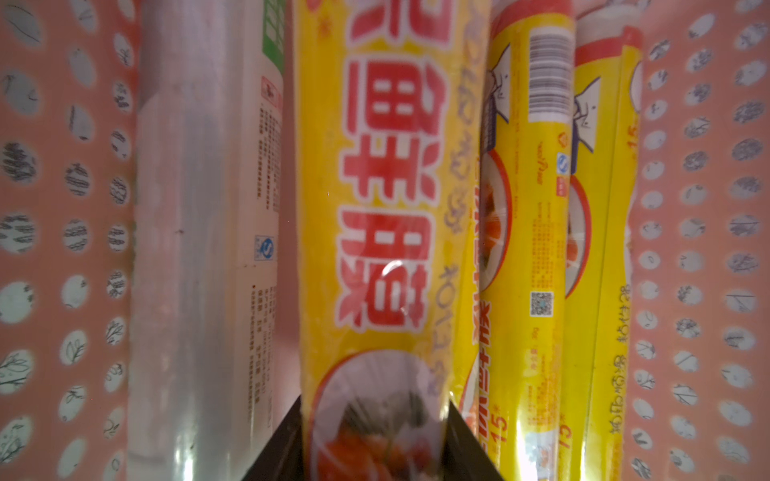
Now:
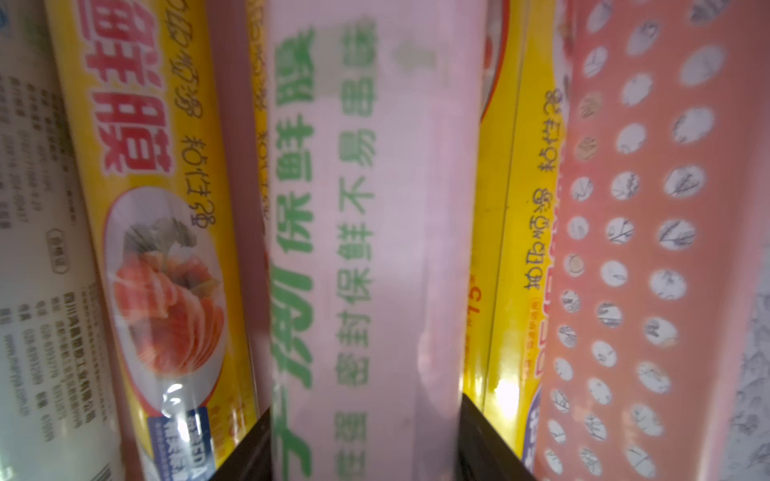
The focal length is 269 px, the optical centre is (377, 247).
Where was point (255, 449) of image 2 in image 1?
on the gripper
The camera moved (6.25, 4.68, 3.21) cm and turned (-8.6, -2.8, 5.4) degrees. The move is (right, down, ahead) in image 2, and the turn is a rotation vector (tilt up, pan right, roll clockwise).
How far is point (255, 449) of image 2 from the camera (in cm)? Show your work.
Match in image 1: it moves with the camera, so can't triangulate
Depth ≈ 6.8 cm
